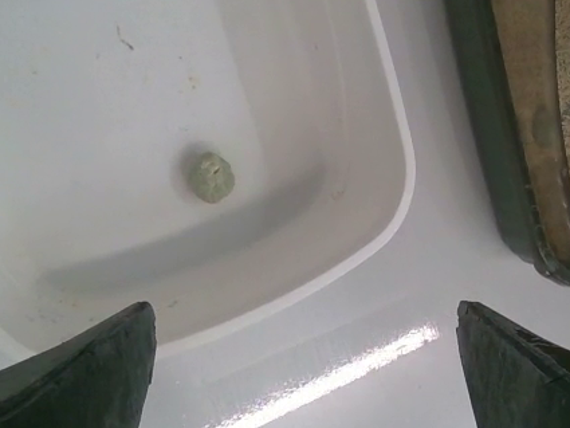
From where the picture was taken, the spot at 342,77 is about 38.0 cm away.
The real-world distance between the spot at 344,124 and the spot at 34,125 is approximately 20.9 cm.
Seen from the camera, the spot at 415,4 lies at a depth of 44.3 cm.
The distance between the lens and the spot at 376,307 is 42.7 cm.
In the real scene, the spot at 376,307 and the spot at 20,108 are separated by 29.3 cm, point to point.
